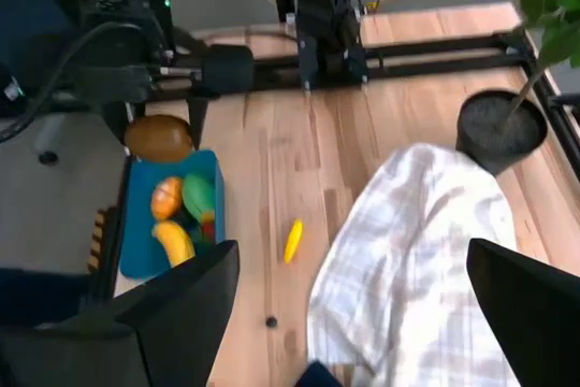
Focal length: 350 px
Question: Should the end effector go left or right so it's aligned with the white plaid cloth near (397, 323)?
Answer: Right.

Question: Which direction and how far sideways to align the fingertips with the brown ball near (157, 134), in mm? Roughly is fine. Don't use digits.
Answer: Left: one hundred seventy-seven millimetres.

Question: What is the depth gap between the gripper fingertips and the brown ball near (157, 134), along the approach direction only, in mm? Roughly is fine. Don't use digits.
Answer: Two hundred forty-six millimetres.

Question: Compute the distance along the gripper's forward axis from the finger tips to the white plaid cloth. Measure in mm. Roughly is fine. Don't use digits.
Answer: Two hundred sixty-eight millimetres.

